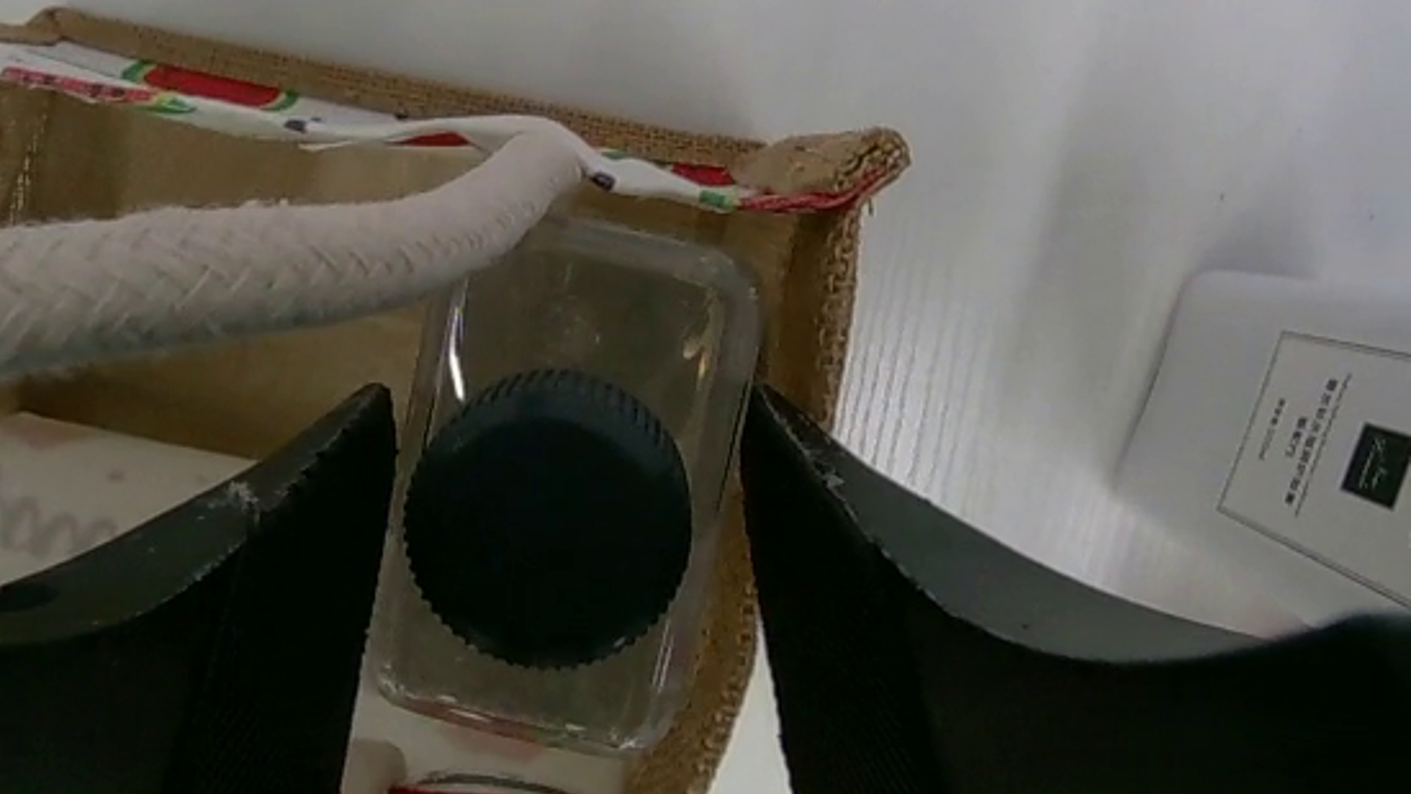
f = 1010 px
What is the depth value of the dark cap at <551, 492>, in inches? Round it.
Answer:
5 in
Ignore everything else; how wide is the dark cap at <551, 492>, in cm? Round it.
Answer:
3 cm
